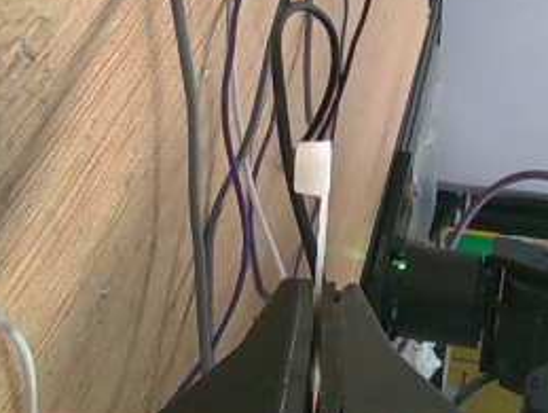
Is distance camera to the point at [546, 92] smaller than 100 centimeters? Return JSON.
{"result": true}

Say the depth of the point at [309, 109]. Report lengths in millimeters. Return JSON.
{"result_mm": 333}

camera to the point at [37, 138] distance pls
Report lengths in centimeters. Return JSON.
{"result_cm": 14.6}

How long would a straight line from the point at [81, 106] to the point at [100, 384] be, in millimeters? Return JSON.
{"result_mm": 63}

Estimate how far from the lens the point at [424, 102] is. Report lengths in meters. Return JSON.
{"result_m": 0.662}

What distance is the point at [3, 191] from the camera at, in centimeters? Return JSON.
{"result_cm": 13.8}

